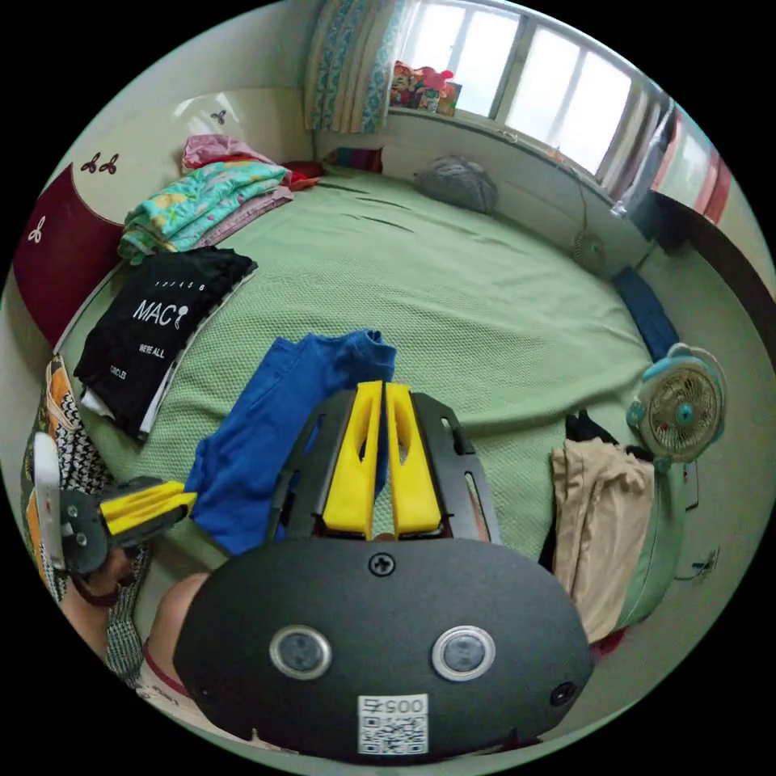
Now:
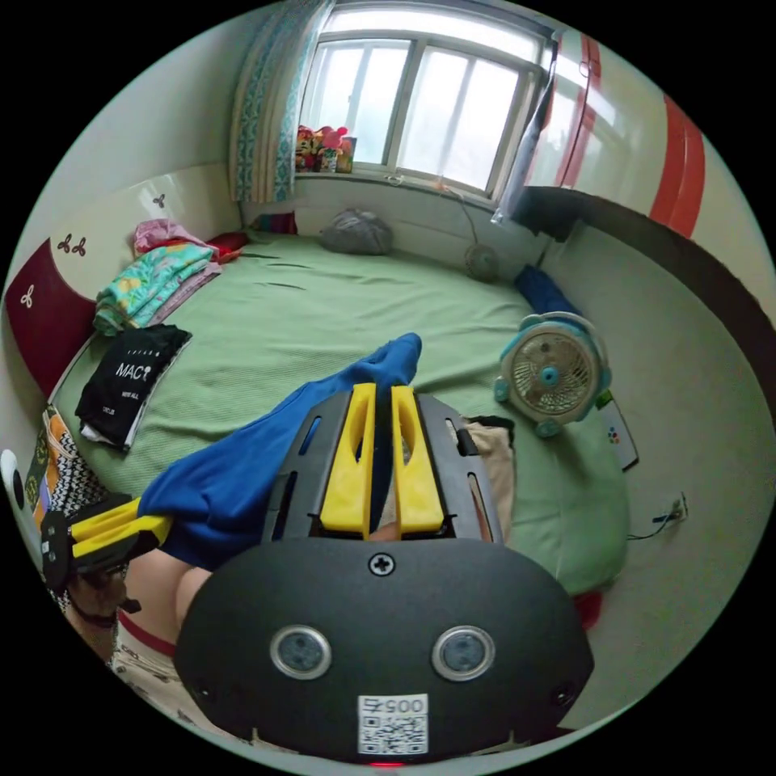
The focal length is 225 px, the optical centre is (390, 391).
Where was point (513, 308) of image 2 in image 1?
[621, 312]
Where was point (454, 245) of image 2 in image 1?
[562, 224]
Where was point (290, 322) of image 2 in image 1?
[409, 268]
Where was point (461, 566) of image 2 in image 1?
on the gripper
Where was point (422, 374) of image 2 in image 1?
[578, 379]
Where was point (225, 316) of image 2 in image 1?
[307, 246]
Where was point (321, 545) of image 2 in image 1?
on the gripper
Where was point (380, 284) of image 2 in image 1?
[498, 247]
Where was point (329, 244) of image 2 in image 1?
[426, 190]
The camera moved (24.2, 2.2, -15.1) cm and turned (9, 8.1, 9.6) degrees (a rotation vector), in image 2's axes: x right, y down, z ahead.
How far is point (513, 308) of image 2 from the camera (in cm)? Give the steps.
Same point in image 1: (621, 312)
Lens distortion: too large to triangulate
Depth ≈ 98.5 cm
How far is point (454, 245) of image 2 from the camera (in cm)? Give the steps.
Same point in image 1: (562, 224)
Lens distortion: too large to triangulate
Depth ≈ 117.6 cm
